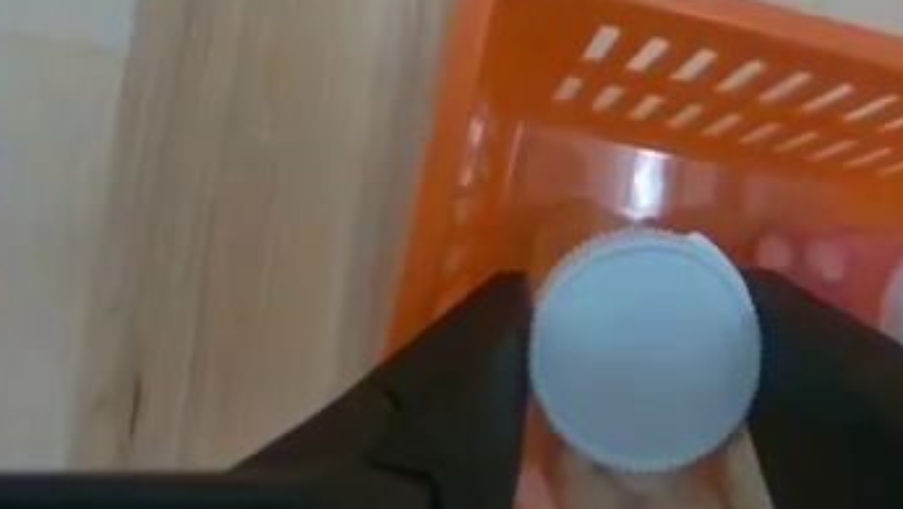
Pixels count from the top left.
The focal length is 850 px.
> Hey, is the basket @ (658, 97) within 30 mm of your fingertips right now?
nope
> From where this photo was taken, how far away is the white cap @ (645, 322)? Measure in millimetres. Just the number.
96
